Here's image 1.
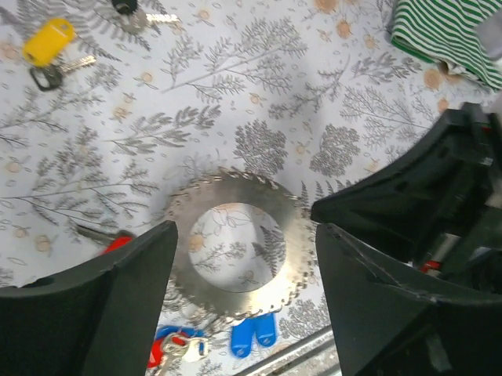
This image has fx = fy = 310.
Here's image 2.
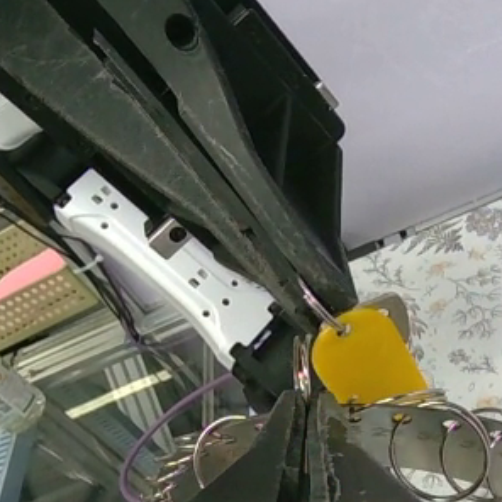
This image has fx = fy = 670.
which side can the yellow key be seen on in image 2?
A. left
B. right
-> B
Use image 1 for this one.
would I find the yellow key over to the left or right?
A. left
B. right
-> A
